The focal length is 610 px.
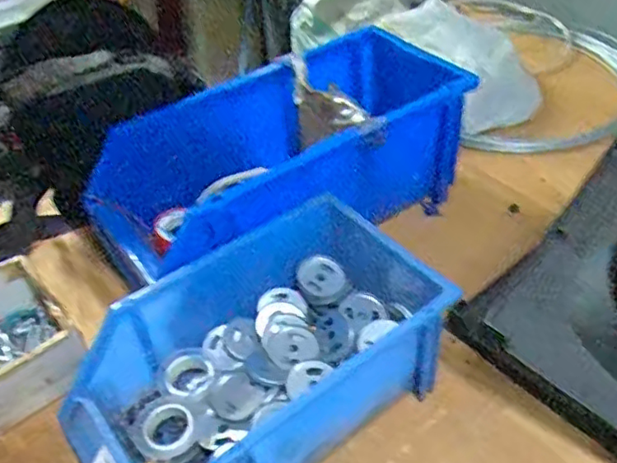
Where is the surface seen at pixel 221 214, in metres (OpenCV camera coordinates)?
(-0.084, -0.016, 0.593)

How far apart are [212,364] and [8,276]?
259 mm

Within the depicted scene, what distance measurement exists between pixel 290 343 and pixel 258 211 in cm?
13.9

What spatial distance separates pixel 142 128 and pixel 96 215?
140mm

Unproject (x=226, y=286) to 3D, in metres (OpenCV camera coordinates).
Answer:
(-0.083, 0.056, 0.625)

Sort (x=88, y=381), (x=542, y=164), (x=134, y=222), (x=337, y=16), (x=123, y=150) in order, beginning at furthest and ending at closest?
(x=337, y=16) → (x=542, y=164) → (x=134, y=222) → (x=123, y=150) → (x=88, y=381)

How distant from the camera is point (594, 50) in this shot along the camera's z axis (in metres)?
1.07

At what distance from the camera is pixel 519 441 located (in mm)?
569

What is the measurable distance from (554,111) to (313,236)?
653 millimetres

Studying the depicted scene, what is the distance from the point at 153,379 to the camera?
61.7 centimetres

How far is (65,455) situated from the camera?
1.922 ft

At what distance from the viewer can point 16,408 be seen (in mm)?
595

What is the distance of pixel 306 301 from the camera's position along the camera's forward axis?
66.8 cm

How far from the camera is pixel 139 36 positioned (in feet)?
2.90

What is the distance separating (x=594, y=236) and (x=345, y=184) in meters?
0.26

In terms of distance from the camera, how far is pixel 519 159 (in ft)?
2.92

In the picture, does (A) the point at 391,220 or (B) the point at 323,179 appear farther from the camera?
(A) the point at 391,220

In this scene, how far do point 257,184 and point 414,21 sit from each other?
20.40 inches

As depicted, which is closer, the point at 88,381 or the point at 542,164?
the point at 88,381

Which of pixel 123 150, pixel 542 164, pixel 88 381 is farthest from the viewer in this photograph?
pixel 542 164

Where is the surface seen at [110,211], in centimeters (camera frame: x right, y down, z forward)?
(-24.4, -2.5, 75.6)

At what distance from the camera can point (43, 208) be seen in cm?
82.2

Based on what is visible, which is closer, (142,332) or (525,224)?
(142,332)
